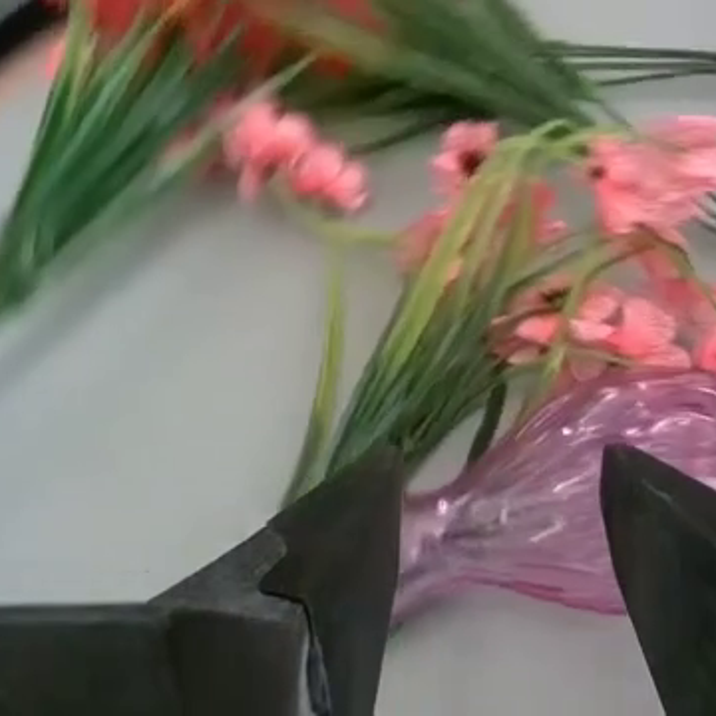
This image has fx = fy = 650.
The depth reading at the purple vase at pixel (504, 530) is 0.14 m.
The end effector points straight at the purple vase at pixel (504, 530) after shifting 0.00 m right and 0.03 m down.
